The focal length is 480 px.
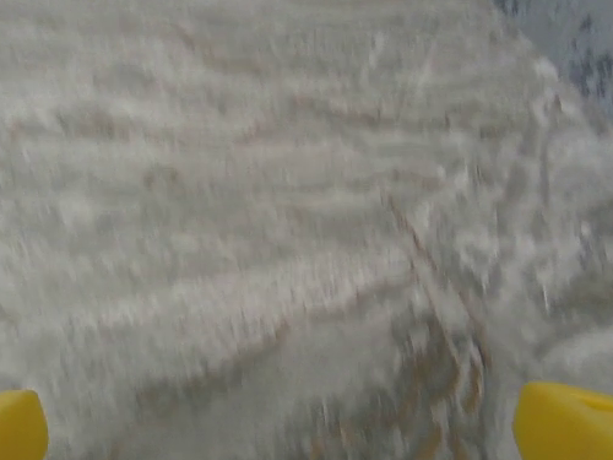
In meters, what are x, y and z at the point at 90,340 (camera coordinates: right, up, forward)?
(-0.070, -0.036, 0.151)

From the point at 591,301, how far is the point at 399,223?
0.076 metres

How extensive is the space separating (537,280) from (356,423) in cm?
9.4

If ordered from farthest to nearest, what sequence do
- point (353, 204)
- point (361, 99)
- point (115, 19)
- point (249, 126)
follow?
1. point (115, 19)
2. point (361, 99)
3. point (249, 126)
4. point (353, 204)

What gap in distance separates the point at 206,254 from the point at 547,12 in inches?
13.77

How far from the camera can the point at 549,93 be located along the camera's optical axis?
0.273 meters

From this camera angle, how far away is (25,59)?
240 millimetres

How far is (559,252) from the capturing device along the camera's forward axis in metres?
0.200

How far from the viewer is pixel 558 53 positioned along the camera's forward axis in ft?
1.225

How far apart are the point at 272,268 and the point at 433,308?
6.0cm

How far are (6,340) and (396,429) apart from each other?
0.126m

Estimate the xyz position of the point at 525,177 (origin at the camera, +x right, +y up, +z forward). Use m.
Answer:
(0.100, 0.024, 0.226)

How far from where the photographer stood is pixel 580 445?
0.256 ft

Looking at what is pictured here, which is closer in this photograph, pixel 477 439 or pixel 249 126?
pixel 477 439

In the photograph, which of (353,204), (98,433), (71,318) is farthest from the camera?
(353,204)

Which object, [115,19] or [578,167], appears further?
[115,19]

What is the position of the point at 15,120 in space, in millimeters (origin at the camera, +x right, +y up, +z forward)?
(-134, 50, 210)

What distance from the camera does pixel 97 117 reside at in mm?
218

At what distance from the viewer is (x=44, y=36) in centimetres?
25.5

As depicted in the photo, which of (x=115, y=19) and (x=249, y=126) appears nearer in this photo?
(x=249, y=126)

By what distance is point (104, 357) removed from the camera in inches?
5.81

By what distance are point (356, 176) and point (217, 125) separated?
0.069 metres

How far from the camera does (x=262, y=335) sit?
0.524 feet
